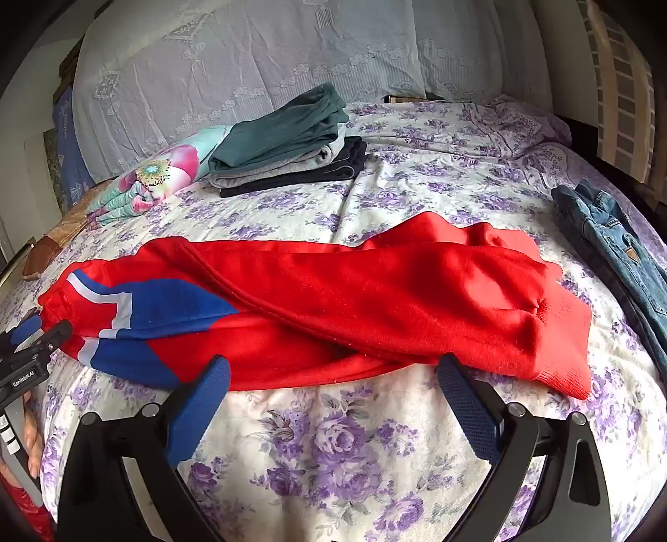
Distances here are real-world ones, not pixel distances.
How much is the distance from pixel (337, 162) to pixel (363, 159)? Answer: About 8.2 cm, straight-line.
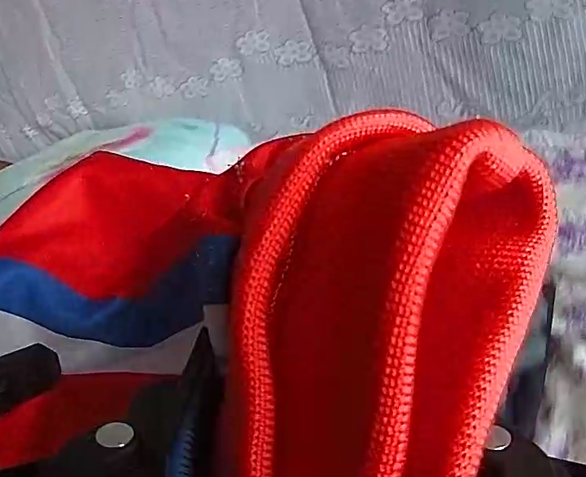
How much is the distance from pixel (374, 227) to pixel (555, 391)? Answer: About 32.9 cm, straight-line.
